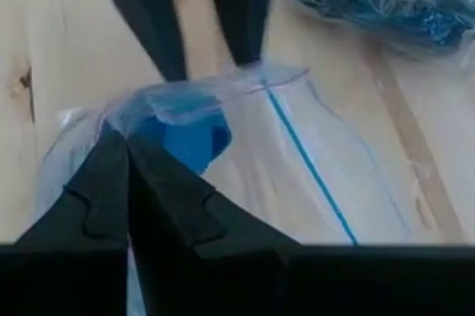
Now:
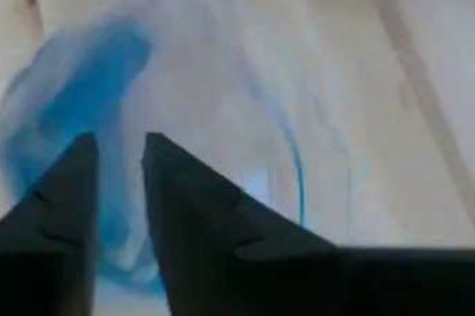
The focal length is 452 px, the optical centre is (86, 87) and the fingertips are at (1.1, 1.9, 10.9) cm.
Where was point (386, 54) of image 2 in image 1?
[400, 161]
